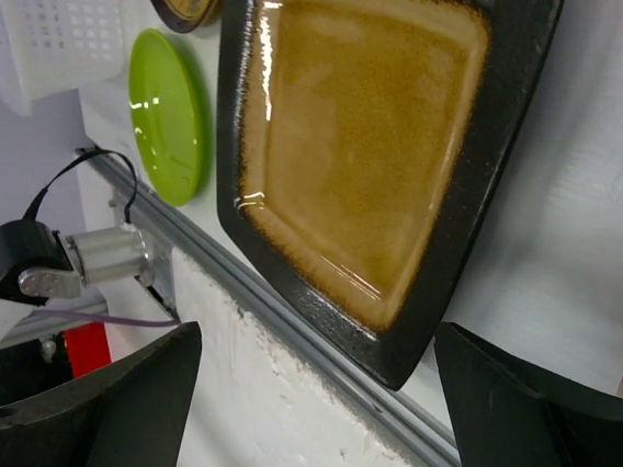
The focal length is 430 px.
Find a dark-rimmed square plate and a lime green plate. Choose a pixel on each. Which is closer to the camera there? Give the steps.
Dark-rimmed square plate: pixel (363, 247), depth ≈ 23.2 cm
Lime green plate: pixel (168, 98), depth ≈ 37.9 cm
Comparison: 23.2 < 37.9
Closer to the camera: dark-rimmed square plate
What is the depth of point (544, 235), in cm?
16.2
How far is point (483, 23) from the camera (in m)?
0.145
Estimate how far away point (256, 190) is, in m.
0.295
